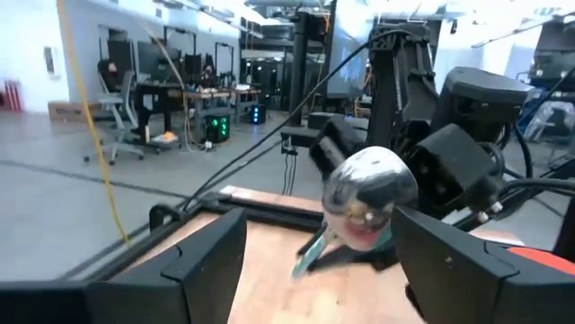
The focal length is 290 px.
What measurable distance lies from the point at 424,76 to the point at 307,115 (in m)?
0.715

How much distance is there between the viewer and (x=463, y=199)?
197mm

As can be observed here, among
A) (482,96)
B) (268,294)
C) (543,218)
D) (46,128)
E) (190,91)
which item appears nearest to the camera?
(482,96)

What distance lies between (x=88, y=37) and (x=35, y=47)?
1174 mm

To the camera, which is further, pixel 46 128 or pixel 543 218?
pixel 46 128

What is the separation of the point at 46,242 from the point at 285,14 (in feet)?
17.702

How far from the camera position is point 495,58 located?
517.8 centimetres

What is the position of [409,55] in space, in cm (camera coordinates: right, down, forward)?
(16.9, -15.5, 40.9)

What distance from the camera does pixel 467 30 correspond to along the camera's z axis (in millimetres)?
5196

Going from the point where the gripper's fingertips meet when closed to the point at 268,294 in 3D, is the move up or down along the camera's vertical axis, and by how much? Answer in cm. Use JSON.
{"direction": "down", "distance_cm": 17.7}

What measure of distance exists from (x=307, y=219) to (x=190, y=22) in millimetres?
5945

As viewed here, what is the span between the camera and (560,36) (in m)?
4.782

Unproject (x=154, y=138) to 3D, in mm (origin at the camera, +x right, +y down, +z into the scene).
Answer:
(-2038, -404, 4379)

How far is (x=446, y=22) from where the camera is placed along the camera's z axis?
527.7cm

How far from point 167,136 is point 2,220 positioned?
8.138 ft

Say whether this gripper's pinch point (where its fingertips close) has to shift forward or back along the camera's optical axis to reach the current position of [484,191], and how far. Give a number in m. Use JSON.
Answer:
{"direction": "forward", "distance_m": 0.079}

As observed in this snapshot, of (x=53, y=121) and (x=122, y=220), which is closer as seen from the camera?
(x=122, y=220)

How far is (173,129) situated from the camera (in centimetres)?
478.4

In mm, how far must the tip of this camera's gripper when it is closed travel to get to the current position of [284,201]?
652

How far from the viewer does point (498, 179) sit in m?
0.193

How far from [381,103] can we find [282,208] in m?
0.327

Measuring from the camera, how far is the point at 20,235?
207.5cm

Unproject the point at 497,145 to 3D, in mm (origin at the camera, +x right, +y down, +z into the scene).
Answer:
(174, -16, 242)

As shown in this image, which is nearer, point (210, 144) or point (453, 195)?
point (453, 195)

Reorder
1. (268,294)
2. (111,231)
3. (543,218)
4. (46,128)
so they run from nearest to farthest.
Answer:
(268,294) → (111,231) → (543,218) → (46,128)

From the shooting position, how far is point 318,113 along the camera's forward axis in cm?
107.3

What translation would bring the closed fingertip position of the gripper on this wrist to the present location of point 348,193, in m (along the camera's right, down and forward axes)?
(0.021, -0.004, 0.045)
